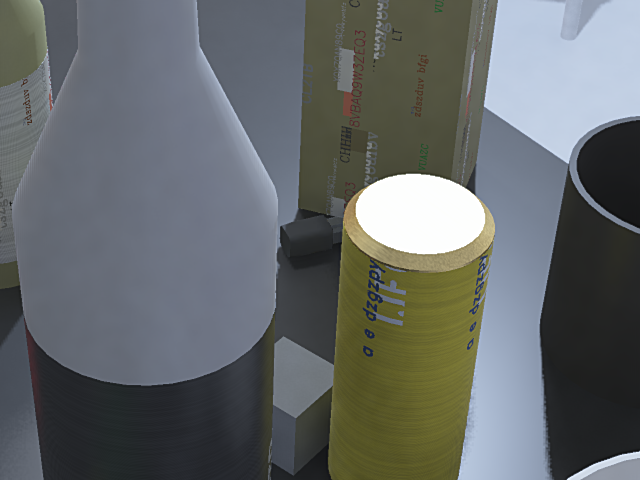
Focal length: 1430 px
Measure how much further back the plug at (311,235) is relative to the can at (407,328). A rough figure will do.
Close to 18 cm.
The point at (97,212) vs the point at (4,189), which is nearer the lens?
The nearer one is the point at (97,212).
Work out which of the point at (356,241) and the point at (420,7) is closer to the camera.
The point at (356,241) is in front.
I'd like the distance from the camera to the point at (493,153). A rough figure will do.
The point at (493,153) sits about 76 cm away.
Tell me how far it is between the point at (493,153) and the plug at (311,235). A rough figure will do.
I get 13 cm.
